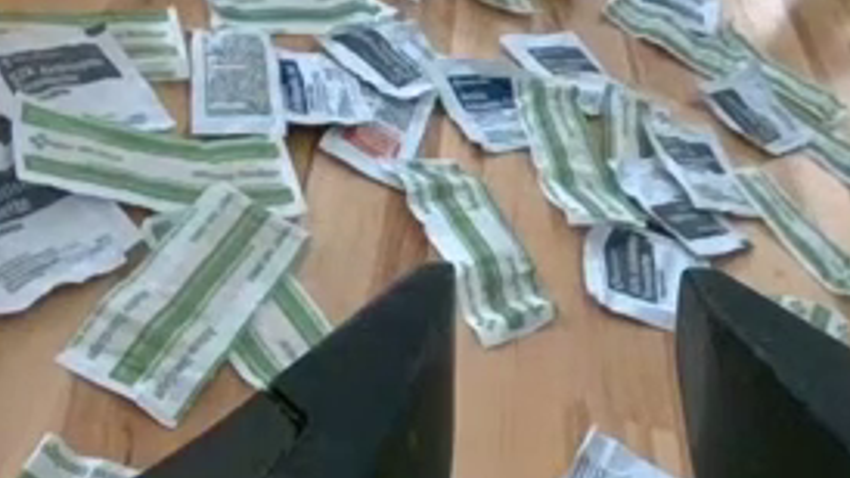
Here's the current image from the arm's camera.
Would someone who claims the green-striped adhesive bandage packet at column 147, row 349 lies left of the image centre be mistaken? Answer: No
If a printed copy of the photo were rotated by 180 degrees twice, where would the green-striped adhesive bandage packet at column 147, row 349 be, left or right? Answer: Left
